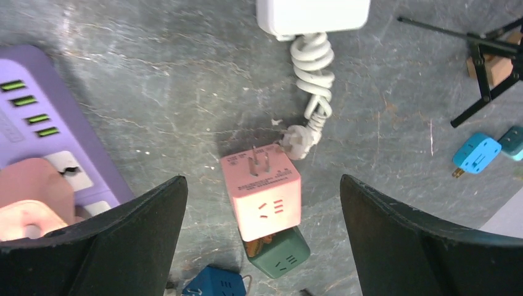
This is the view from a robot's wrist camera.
Comparing the green cube at (278, 251) with the pink socket cube at (262, 175), the object farther away from the gripper's fingertips is the green cube.
Compared with the pink socket cube at (262, 175), the blue cube socket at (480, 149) is, in distance from the camera, farther.
Side of the blue cube socket the gripper is on (as seen in the image): left
